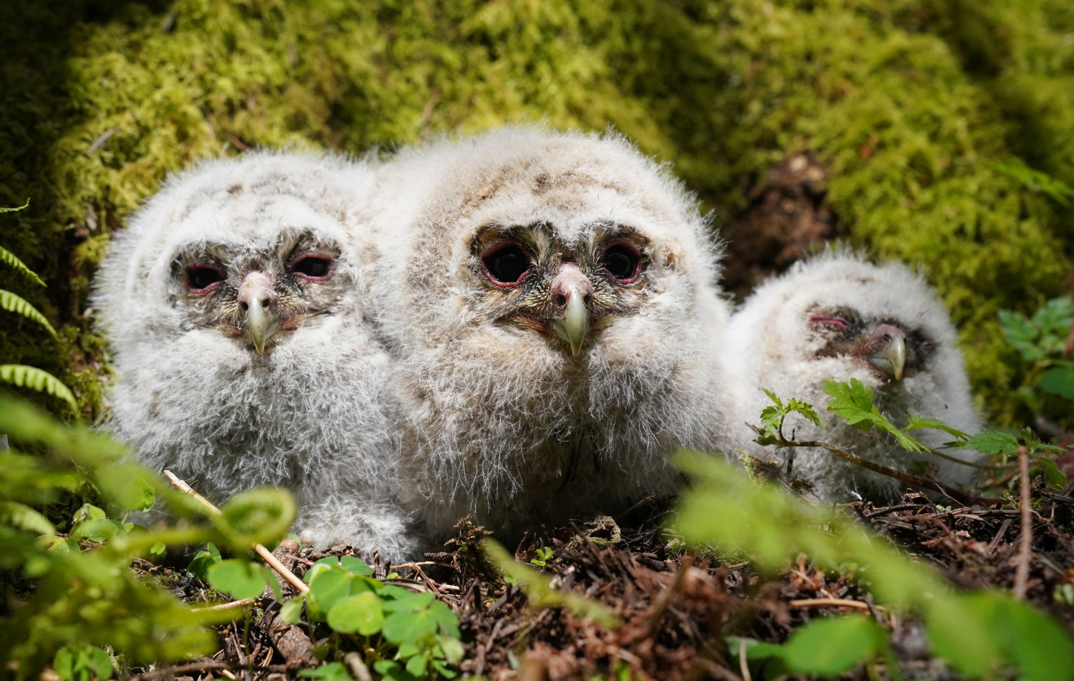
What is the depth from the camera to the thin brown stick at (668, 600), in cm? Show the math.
Edges: (691, 555), (647, 634)
True size across the line of sight: about 2.4 cm
Apparent size = sqrt((691 - 647)^2 + (634 - 555)^2) = 90 px
Focal length: about 2490 px
Distance from the camera = focal length * true size / apparent size = 2490 * 2.4 / 90 = 66.4 cm
